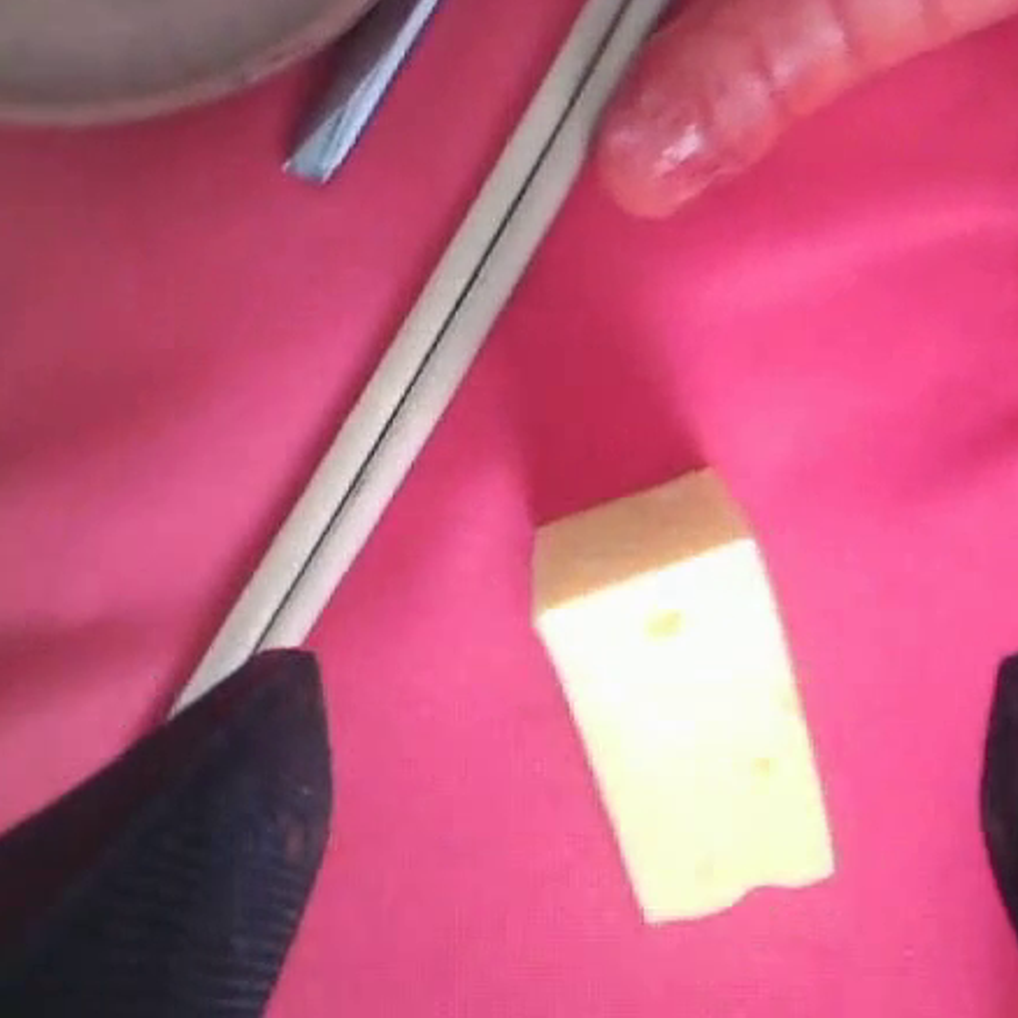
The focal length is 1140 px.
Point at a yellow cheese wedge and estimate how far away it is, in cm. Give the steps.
Location: (693, 775)
Endpoints: (616, 501), (755, 888)
Span in pixels = √((755 − 616)² + (888 − 501)²) = 411 px
Physical span ≈ 6.5 cm
Distance from the camera = focal length × physical span / span in pixels = 1140 × 6.5 / 411 = 18.0 cm
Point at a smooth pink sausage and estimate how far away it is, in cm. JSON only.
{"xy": [819, 40], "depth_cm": 19.4}
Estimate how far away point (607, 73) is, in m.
0.215
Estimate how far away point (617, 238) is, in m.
0.210
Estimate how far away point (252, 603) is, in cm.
19.5
